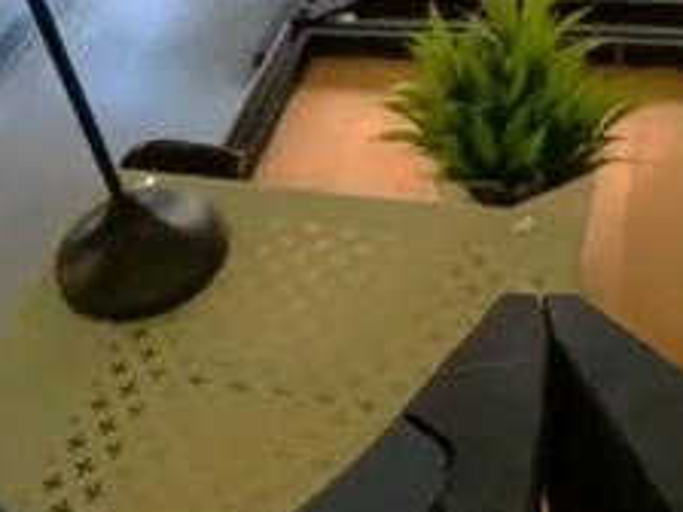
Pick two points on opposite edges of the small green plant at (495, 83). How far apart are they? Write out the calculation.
Physical span ≈ 11.4 cm
Opposite edges: (421, 34), (606, 158)
Span in pixels = √((606 - 421)² + (158 - 34)²) = 223 px
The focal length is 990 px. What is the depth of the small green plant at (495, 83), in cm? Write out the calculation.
Distance from the camera = focal length · physical span / span in pixels = 990 · 11.4 / 223 = 50.6 cm
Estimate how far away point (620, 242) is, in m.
0.577
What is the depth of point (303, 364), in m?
0.358
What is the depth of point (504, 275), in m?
0.381
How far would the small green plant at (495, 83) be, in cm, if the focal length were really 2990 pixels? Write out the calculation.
Distance from the camera = focal length · physical span / span in pixels = 2990 · 11.4 / 223 = 152.9 cm
